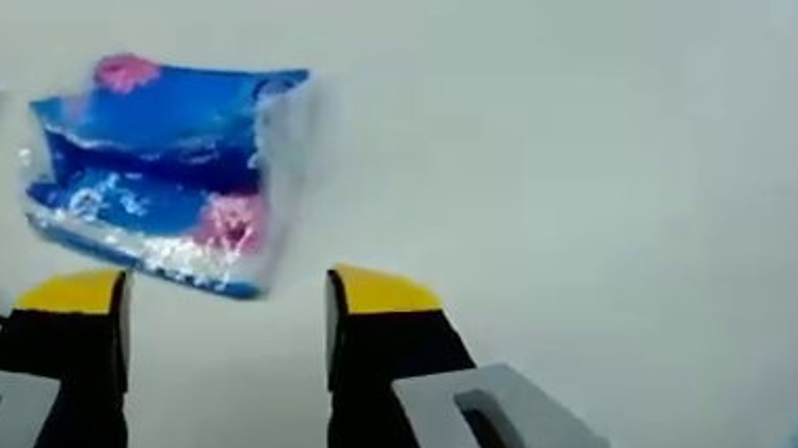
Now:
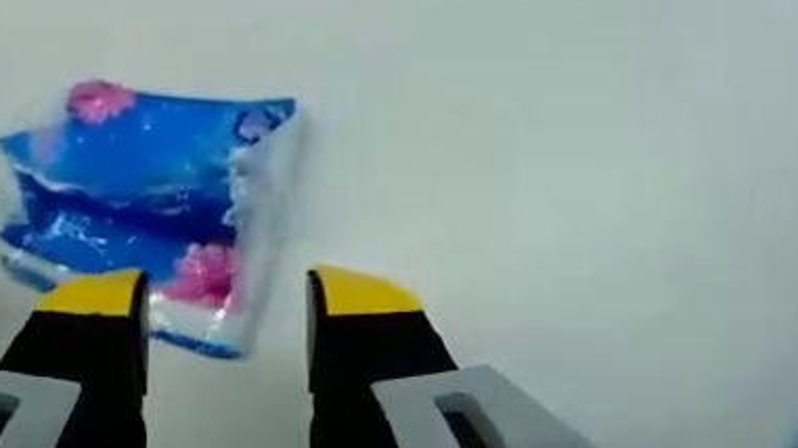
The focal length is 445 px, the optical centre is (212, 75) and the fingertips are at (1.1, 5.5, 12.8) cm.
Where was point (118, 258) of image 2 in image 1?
[144, 210]
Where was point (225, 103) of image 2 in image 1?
[244, 74]
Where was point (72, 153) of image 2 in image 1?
[102, 116]
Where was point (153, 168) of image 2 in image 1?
[183, 123]
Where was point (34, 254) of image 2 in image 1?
[59, 211]
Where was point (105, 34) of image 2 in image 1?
[127, 16]
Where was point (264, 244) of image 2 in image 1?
[285, 181]
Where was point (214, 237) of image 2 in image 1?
[236, 186]
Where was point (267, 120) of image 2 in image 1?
[283, 86]
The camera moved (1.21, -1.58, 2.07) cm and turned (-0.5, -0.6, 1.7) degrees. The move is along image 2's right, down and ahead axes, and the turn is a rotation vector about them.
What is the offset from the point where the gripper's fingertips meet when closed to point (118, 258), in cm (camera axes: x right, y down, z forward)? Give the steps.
In image 1: (144, 210)
Lens distortion: too large to triangulate
Depth by eye ≈ 16.4 cm
Right of the camera ≈ -3.8 cm
Down from the camera ≈ 7.3 cm
From the fingertips = (right, down, depth) − fingertips = (-3.8, 7.3, 16.4) − (1.1, 5.5, 12.8) = (-4.9, 1.8, 3.6) cm
Is that point where the fingertips would close? no
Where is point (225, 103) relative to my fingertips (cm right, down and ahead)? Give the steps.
In image 1: (244, 74)
Lens distortion: small
Without the rotation = (244, 74) rotated by (0.5, 0.6, -1.7) degrees = (249, 69)
Parallax in y = 69 − 103 = -34 px
Pixels from centre = 69 − 75 = -6 px
Depth = (focal length × move down − pixels from centre × move ahead) / parallax = (445 × (-1.58) − (-6) × 2.07) / (-34) = (-703.1 − (-12.42)) / (-34) = -690.68 / (-34) = 20.3 cm
Right of the camera = (x − centre x) × depth / focal length = (225 − 212) × 20.3 / 445 = 0.6 cm
Down from the camera = (y − centre y) × depth / focal length = (103 − 75) × 20.3 / 445 = 1.3 cm
From the fingertips = (right, down, depth) − fingertips = (0.6, 1.3, 20.3) − (1.1, 5.5, 12.8) = (-0.5, -4.2, 7.5) cm
Is that point where the fingertips would close? no
